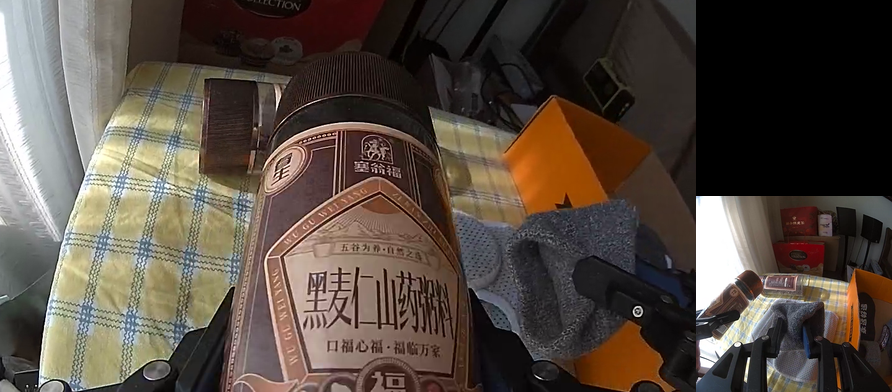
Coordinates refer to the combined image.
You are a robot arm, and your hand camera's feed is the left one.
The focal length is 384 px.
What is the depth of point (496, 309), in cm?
25.8
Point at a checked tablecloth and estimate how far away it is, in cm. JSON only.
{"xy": [149, 243], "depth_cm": 21.1}
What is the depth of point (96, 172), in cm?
22.6
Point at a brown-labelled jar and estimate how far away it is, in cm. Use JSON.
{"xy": [359, 294], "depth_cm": 7.4}
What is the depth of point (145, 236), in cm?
21.3
